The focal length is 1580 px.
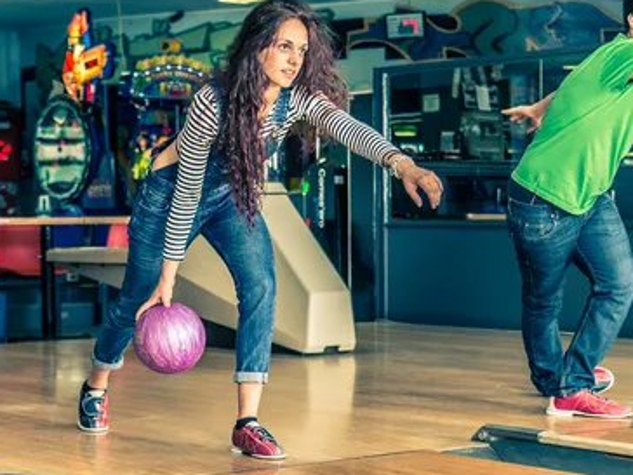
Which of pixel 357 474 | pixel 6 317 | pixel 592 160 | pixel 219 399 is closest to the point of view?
pixel 357 474

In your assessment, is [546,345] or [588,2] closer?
[546,345]

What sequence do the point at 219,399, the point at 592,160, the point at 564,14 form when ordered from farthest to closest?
1. the point at 564,14
2. the point at 219,399
3. the point at 592,160

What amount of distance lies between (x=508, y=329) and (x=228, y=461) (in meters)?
4.85

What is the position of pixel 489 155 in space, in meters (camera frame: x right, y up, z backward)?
(1.01, 0.48, -9.24)

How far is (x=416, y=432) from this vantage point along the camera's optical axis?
486 centimetres

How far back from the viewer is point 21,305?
1352 cm

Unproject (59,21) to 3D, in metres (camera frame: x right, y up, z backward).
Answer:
(-3.14, 2.63, -19.37)

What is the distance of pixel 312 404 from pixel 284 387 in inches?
24.3

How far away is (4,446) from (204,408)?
1.06 m

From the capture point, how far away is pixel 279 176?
46.5 feet

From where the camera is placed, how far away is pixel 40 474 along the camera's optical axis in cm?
412

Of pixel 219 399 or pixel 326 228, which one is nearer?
pixel 219 399

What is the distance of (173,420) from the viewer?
205 inches

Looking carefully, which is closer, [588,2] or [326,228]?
[326,228]

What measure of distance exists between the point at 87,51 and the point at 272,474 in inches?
467

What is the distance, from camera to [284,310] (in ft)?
25.1

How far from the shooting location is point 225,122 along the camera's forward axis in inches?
166

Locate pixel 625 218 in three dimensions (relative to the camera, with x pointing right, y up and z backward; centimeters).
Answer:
(165, 10, -845)

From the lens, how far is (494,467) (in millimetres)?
4009

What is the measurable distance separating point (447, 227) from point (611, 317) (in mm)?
4360

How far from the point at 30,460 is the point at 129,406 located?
4.08 ft

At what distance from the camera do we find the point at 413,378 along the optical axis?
6.48 meters
